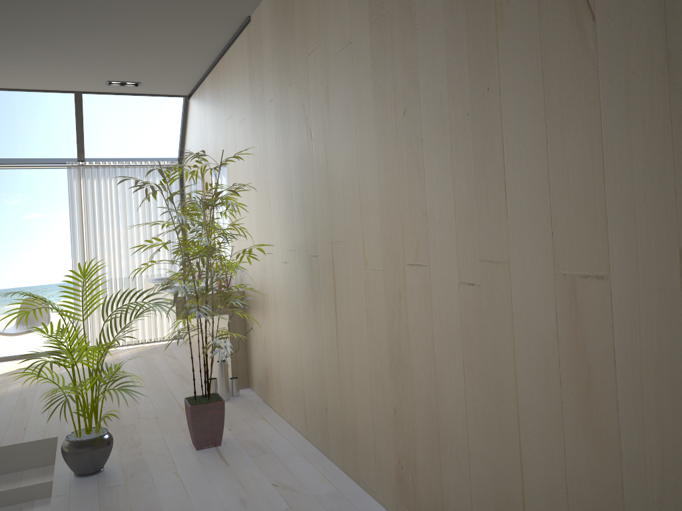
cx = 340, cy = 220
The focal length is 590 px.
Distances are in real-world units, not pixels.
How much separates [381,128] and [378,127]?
2 cm

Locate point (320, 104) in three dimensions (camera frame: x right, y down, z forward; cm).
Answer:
(-11, -60, 305)

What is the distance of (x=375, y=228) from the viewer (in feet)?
8.36

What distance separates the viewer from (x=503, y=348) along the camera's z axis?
1810 millimetres

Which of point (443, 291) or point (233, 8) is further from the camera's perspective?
point (233, 8)

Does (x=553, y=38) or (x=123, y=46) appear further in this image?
(x=123, y=46)

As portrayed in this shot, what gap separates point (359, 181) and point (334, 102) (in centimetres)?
47

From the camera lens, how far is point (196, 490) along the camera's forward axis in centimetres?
287

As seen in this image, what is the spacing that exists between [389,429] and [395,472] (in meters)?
0.18

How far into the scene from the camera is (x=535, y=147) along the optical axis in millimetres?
1641

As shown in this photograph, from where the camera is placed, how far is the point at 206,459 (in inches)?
128

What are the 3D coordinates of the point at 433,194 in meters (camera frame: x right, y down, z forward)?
(0.33, -0.09, 2.12)

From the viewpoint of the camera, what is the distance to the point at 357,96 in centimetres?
265

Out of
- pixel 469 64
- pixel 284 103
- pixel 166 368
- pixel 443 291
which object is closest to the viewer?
pixel 469 64

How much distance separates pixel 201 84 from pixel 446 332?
4.48 metres

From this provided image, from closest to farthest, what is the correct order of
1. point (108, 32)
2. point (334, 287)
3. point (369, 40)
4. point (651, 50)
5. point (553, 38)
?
point (651, 50) → point (553, 38) → point (369, 40) → point (334, 287) → point (108, 32)

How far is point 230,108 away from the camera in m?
4.81

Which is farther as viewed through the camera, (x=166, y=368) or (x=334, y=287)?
(x=166, y=368)

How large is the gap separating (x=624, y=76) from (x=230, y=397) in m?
3.74

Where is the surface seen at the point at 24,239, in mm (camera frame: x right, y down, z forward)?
(-8279, 517, 15445)

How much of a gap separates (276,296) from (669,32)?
300 centimetres

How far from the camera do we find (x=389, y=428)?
2521mm

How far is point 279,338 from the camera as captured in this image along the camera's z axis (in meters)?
3.88
